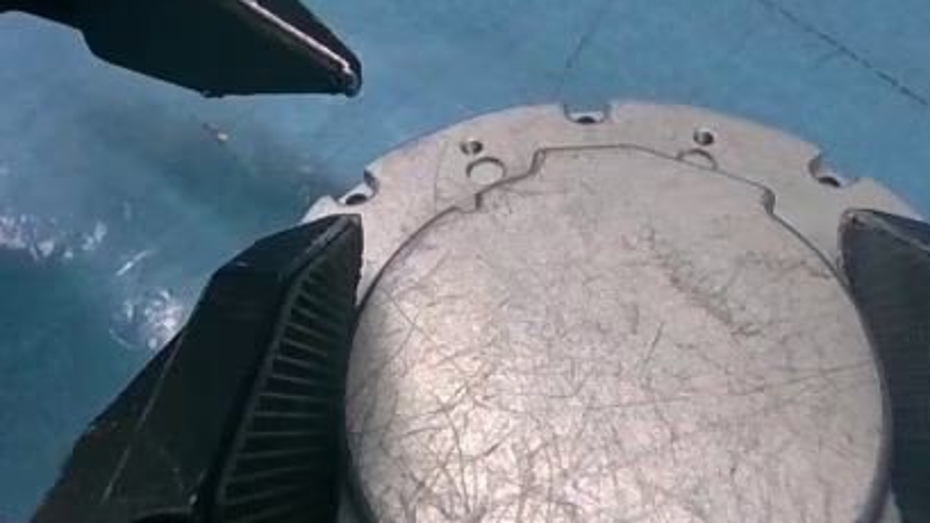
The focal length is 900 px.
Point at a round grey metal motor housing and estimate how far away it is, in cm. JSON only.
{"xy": [617, 419], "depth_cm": 8.7}
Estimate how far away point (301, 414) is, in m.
0.079
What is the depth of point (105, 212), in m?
0.167
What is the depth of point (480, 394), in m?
0.090
